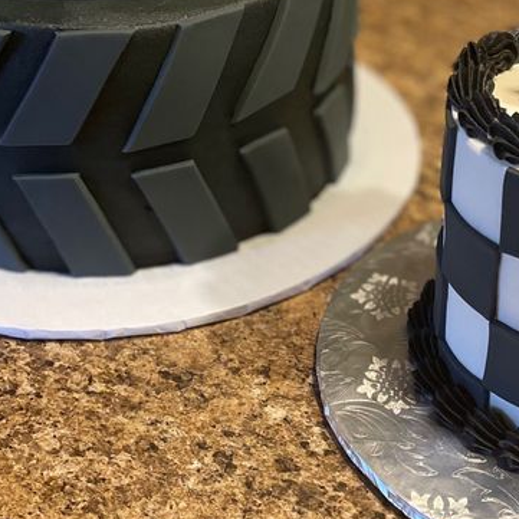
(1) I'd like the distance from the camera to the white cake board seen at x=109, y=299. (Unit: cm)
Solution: 61.6 centimetres
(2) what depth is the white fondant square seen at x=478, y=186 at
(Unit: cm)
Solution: 52.2 centimetres
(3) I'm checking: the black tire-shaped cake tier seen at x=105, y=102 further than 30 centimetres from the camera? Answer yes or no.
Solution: yes
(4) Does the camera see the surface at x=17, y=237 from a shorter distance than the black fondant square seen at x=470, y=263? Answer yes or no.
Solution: no
